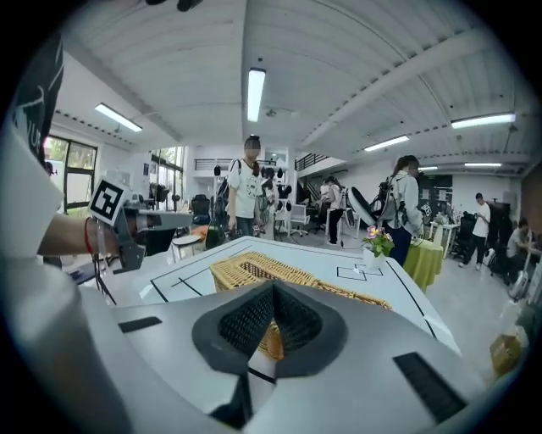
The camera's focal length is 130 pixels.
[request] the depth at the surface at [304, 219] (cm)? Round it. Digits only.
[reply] 350
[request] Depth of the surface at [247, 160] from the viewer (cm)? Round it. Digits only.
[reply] 124
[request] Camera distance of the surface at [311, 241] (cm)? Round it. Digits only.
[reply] 327
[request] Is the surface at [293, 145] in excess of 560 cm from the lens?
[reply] No.
